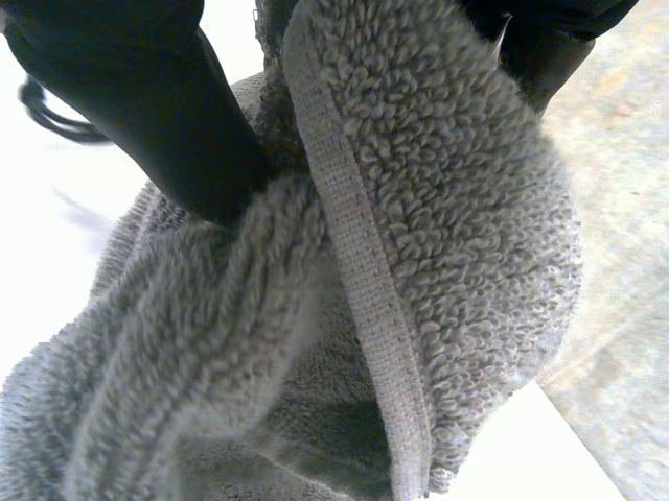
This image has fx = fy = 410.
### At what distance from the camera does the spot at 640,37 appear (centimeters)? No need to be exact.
68 centimeters

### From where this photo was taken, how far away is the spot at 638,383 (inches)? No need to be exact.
23 inches

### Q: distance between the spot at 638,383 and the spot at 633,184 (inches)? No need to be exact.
12 inches

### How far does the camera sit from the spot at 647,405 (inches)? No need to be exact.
22 inches

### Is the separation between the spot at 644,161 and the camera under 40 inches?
yes

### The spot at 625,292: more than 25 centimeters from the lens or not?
yes

